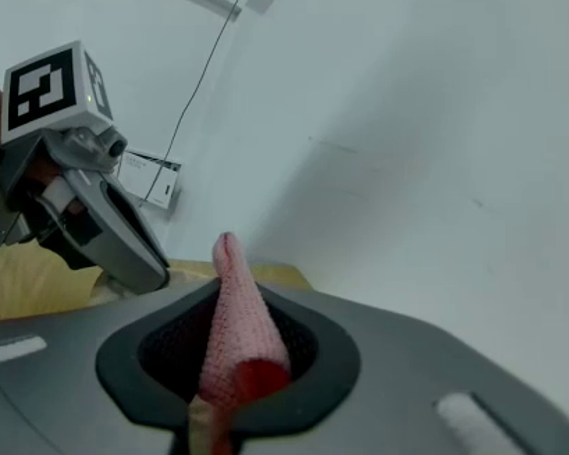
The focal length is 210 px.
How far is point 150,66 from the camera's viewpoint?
1.859 feet

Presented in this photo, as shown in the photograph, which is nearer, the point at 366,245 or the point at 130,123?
the point at 366,245

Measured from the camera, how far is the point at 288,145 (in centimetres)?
47.7

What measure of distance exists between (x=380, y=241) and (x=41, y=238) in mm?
403

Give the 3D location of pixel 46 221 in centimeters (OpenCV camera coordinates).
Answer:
(-18.4, 0.8, 10.3)

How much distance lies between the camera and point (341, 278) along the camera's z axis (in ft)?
1.197

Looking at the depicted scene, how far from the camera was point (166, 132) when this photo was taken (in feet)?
2.509

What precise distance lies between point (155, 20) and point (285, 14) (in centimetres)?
53.6

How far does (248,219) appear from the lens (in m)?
0.570

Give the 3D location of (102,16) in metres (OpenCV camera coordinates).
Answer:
(-0.663, -0.789, 0.337)

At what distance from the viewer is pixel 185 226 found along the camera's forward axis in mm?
894

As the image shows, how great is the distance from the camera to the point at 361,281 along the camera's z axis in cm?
33.9

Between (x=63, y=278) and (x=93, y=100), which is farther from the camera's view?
(x=63, y=278)

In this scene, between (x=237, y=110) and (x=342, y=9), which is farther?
(x=237, y=110)

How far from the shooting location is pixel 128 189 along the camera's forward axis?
78.5cm

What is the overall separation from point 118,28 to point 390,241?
43.06 inches

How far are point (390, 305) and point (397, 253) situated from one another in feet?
0.236

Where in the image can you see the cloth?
(241,333)
